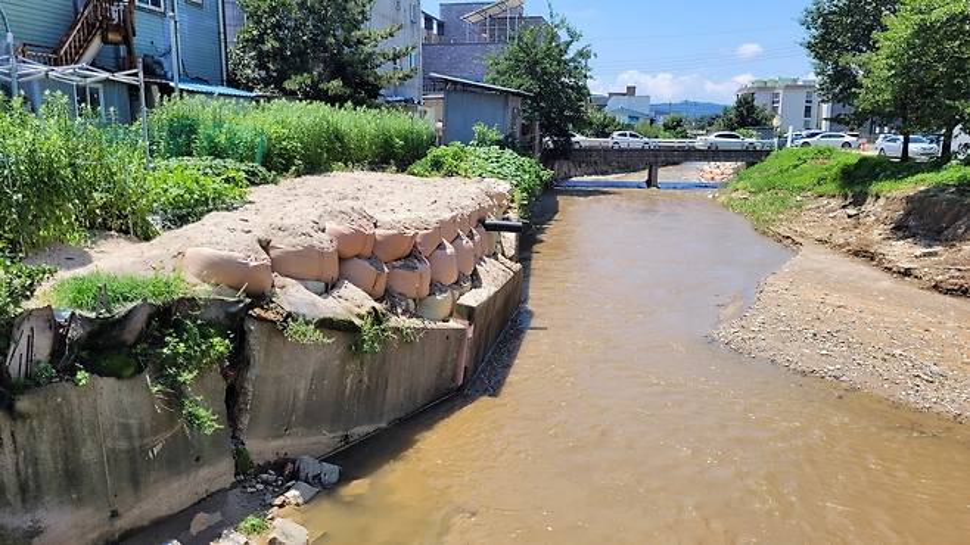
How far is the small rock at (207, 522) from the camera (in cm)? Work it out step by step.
Edges: (189, 531), (221, 513)
Real span ≈ 28.3 cm
Apparent span = √((221 − 189)² + (531 − 513)²) = 37 px
Focal length ≈ 740 px
Depth = focal length × real span / apparent span = 740 × 28.3 / 37 = 566.0 cm
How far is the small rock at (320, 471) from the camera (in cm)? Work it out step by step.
Edges: (295, 466), (339, 479)
Real span ≈ 41.1 cm
Apparent span = √((339 − 295)² + (479 − 466)²) = 46 px
Depth = focal length × real span / apparent span = 740 × 41.1 / 46 = 661.2 cm
